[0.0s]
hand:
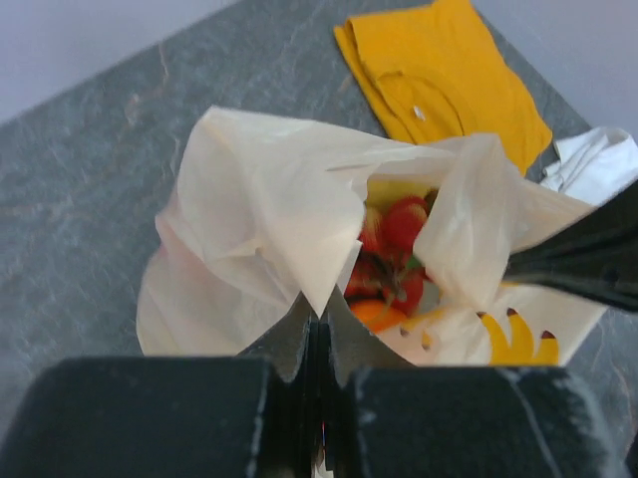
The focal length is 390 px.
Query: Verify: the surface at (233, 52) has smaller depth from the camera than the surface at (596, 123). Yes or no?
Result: Yes.
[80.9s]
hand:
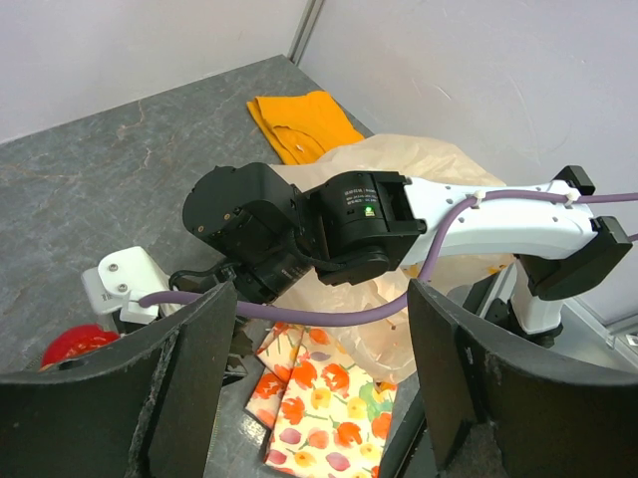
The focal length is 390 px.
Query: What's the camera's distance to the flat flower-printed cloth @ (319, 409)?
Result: ~20.2 inches.
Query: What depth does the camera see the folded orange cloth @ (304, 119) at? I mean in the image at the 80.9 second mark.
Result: ~33.4 inches.
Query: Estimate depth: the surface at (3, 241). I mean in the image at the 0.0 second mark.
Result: ~13.2 inches.
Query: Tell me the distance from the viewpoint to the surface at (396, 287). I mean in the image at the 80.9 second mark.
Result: ~19.4 inches.
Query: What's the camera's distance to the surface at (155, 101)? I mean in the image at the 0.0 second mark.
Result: ~16.1 inches.
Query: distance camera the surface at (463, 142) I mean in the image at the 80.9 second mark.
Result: ~34.9 inches.
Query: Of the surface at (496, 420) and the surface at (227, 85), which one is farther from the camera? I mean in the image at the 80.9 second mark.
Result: The surface at (227, 85).
